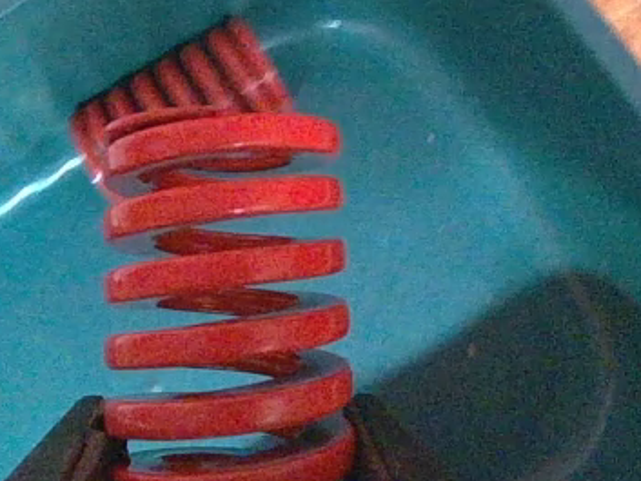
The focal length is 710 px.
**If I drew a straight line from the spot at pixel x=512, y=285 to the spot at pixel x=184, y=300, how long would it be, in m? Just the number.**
0.12

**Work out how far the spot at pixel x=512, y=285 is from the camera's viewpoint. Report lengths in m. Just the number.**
0.19

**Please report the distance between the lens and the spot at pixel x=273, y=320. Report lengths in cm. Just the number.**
7

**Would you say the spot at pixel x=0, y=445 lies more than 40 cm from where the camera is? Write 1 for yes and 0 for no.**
0

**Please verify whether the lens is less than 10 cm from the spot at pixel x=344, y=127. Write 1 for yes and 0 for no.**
0

